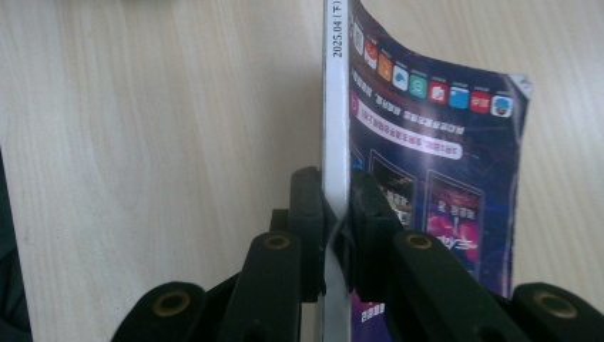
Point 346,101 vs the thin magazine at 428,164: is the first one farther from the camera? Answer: No
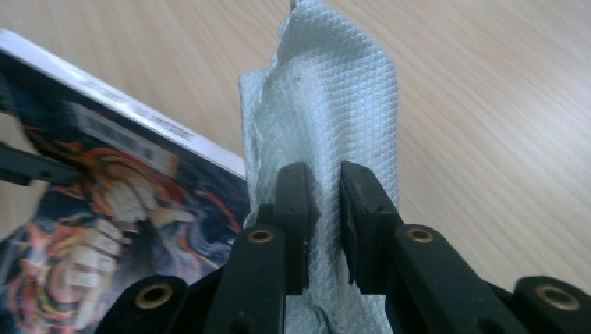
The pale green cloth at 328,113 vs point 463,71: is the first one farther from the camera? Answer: No
